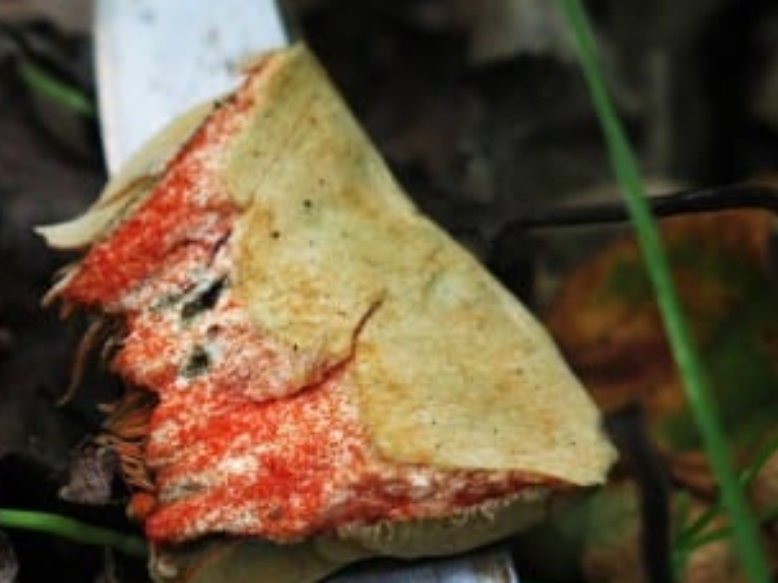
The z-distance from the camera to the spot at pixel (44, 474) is 25.9 cm.
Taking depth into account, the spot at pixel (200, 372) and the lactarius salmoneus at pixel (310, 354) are 1.2 cm apart.
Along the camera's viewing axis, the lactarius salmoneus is 25.2 cm out.
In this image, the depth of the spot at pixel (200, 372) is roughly 25.4 cm.
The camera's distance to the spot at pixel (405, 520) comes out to 24.4 cm.
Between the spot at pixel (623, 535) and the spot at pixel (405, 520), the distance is 4.0 cm.
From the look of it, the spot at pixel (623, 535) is 27.4 cm from the camera.
